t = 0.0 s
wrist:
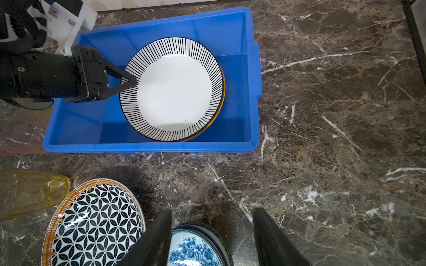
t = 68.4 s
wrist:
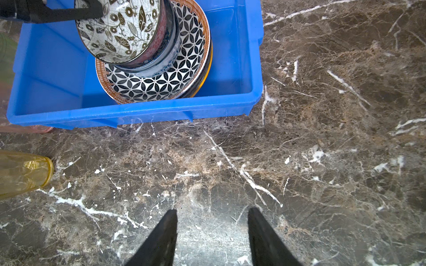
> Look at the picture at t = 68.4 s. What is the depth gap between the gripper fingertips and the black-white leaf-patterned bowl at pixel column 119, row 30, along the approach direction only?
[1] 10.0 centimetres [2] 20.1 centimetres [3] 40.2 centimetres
[2]
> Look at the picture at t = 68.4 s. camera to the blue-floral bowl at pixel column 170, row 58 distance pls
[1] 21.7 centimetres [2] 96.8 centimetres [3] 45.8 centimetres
[1]
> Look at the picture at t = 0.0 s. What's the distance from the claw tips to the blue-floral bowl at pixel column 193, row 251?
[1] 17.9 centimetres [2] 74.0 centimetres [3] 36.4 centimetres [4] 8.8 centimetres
[1]
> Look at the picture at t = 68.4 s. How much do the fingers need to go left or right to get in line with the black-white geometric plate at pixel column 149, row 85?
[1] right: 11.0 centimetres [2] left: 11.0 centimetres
[2]
